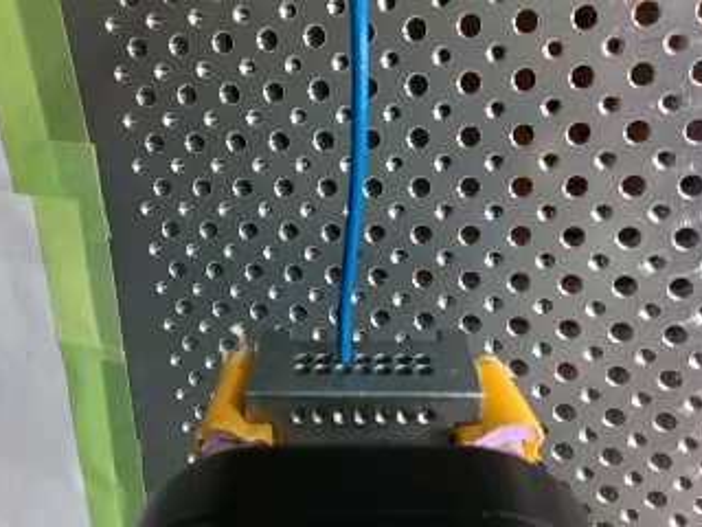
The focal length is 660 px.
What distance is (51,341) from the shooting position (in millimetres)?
362

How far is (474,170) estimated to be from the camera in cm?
26.4

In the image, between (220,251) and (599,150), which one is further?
(220,251)

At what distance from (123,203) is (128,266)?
0.107 ft

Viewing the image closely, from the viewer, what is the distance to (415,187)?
276 mm

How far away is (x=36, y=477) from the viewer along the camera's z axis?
0.409 metres

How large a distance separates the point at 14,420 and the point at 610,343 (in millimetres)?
340

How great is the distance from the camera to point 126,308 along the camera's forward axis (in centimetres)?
33.7

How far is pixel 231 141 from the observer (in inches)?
11.42

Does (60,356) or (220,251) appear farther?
(60,356)

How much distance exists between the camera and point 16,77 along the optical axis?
30.8 cm

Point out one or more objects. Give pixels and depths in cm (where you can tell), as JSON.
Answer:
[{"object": "table", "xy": [657, 220], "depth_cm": 25.2}, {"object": "connector", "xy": [365, 380]}]

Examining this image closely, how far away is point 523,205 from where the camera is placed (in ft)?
0.863

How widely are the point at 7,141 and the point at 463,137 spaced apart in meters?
0.218

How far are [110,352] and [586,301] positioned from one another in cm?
24.0

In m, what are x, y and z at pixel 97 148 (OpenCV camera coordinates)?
(-0.117, -0.053, 0.308)

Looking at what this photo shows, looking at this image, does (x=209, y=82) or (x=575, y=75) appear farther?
(x=209, y=82)

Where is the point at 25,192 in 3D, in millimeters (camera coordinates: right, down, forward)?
(-161, -35, 330)
